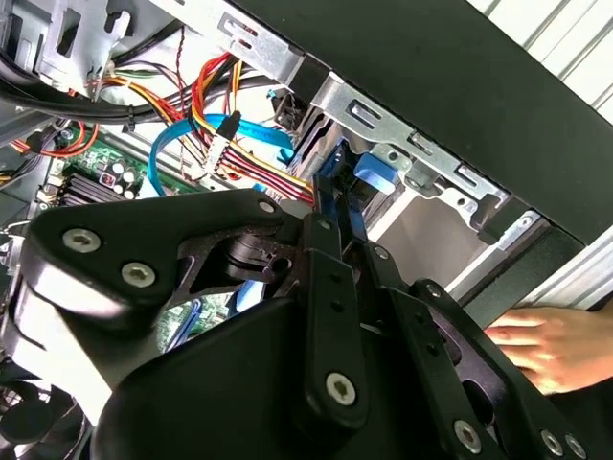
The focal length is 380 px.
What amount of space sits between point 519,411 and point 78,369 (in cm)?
9.2

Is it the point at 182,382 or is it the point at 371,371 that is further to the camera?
the point at 371,371

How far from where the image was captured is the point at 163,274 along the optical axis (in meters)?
0.072

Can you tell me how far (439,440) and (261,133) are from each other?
15.4 cm

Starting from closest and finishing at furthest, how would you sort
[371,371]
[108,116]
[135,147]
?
[371,371] → [108,116] → [135,147]

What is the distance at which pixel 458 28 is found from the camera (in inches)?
4.29

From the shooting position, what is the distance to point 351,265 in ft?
0.424

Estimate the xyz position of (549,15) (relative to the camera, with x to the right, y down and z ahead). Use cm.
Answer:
(16.9, -14.7, 26.0)

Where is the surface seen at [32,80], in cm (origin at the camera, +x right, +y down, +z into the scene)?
(-13.1, -7.1, 18.0)

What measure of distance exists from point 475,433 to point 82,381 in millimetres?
72

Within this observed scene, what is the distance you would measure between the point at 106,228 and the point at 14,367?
367 millimetres

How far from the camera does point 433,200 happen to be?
0.819 feet

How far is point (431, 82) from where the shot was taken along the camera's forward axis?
117mm

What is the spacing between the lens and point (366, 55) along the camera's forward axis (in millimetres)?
113

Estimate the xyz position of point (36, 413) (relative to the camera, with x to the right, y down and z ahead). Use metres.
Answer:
(-0.233, 0.161, 0.325)

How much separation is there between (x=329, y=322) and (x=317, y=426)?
0.022 meters

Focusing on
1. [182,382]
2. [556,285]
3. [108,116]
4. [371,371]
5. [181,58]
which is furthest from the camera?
[556,285]

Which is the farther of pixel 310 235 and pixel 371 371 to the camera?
pixel 310 235

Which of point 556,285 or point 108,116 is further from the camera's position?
point 556,285

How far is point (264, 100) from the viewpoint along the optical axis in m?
0.284

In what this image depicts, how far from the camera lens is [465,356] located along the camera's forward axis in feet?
0.340

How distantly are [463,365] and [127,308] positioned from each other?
0.087 m

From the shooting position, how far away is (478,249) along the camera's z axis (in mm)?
166
